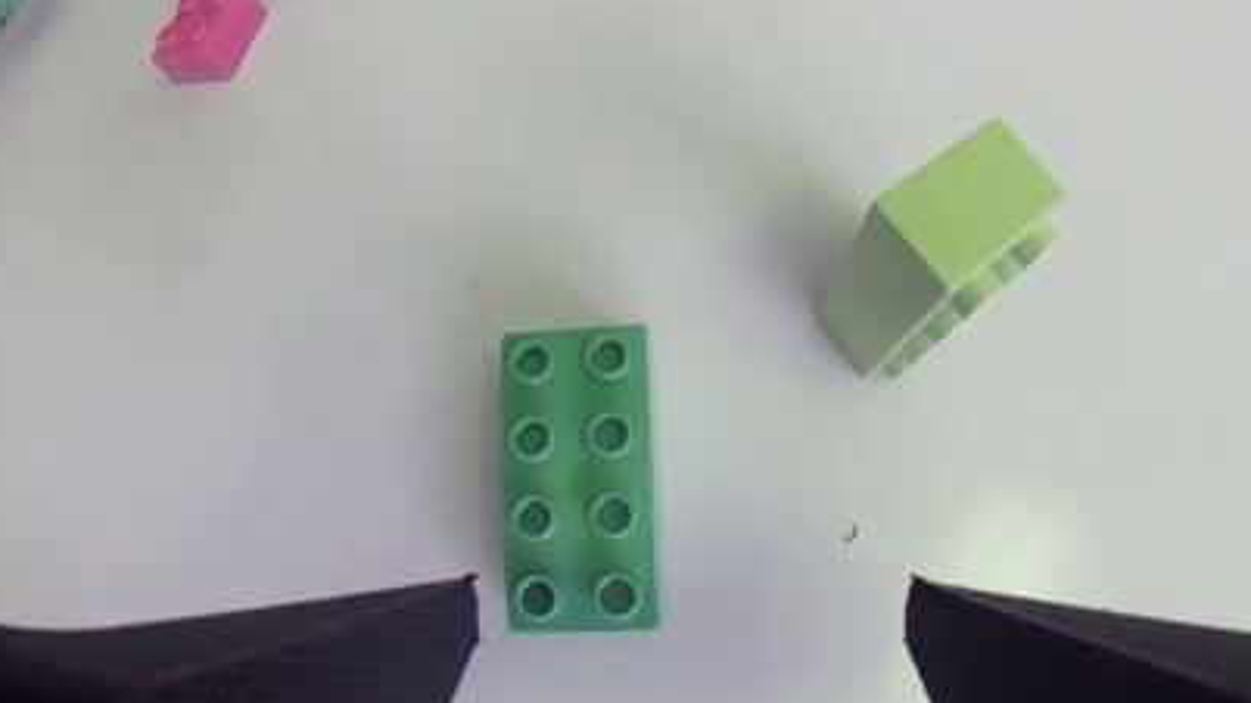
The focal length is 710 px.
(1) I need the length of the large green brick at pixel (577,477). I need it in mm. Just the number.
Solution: 61
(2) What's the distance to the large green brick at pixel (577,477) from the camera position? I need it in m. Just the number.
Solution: 0.140
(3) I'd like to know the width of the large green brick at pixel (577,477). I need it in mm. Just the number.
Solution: 31
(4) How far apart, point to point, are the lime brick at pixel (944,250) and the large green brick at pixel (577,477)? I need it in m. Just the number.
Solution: 0.082
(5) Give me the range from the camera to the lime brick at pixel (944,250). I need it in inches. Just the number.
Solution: 4.1
